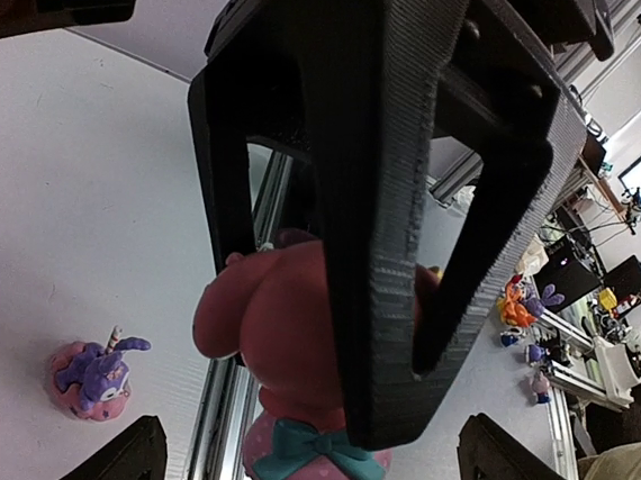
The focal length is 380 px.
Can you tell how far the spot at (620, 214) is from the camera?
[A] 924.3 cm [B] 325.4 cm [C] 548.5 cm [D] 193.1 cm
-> D
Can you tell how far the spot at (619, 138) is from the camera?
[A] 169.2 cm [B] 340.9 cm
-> B
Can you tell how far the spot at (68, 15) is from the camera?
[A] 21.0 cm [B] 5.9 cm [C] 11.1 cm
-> B
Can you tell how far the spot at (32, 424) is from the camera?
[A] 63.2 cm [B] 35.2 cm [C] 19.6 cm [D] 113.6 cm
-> C
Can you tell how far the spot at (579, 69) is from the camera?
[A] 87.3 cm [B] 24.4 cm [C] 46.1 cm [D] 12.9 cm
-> C
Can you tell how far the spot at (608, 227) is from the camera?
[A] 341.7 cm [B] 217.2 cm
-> A
